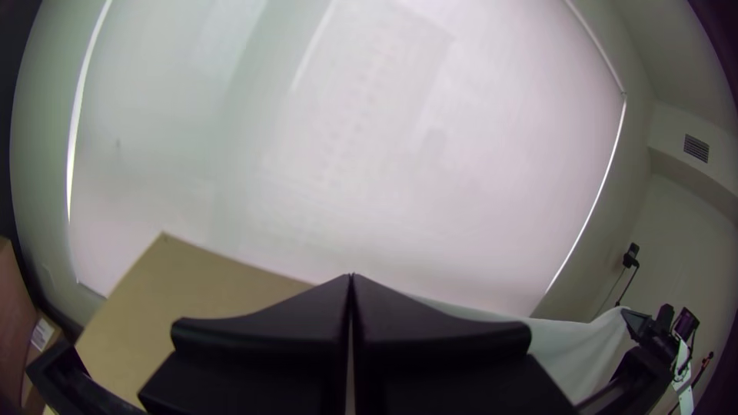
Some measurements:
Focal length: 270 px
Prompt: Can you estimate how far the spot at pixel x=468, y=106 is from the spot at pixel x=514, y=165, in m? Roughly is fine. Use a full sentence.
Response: The real-world distance between the spot at pixel x=514, y=165 and the spot at pixel x=468, y=106 is approximately 0.25 m.

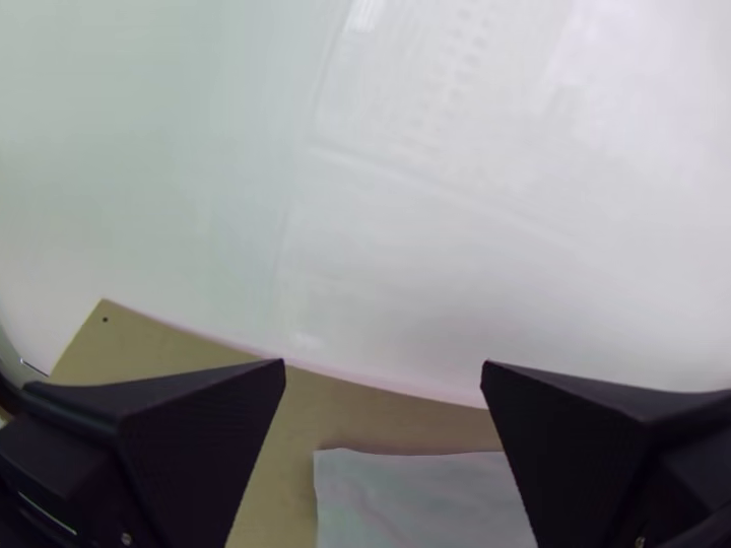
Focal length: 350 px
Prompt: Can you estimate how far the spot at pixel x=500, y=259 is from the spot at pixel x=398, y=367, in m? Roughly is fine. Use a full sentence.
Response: The real-world distance between the spot at pixel x=398, y=367 and the spot at pixel x=500, y=259 is approximately 0.17 m.

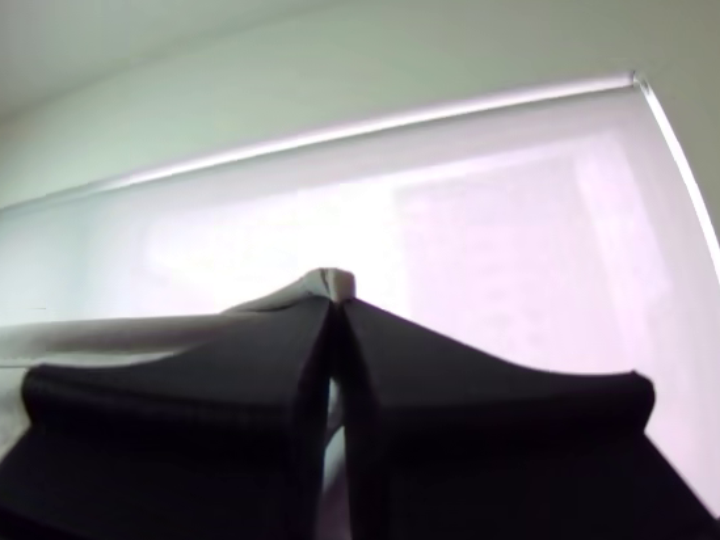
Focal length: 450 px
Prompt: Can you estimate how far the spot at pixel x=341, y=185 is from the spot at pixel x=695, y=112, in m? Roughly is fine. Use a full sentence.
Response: The real-world distance between the spot at pixel x=695, y=112 and the spot at pixel x=341, y=185 is approximately 0.77 m.

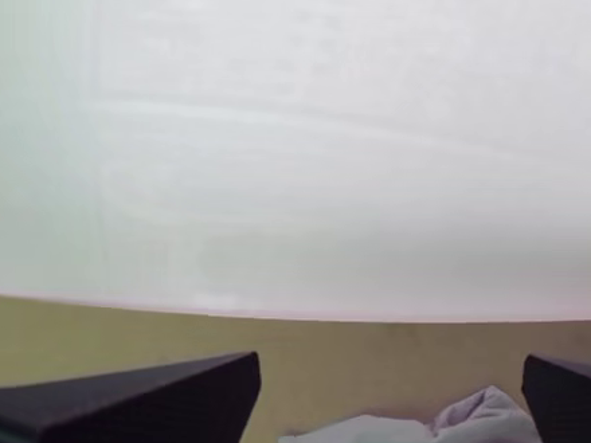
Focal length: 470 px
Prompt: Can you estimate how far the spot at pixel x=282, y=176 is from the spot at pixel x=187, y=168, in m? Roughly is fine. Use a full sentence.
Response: The real-world distance between the spot at pixel x=187, y=168 and the spot at pixel x=282, y=176 is approximately 0.10 m.

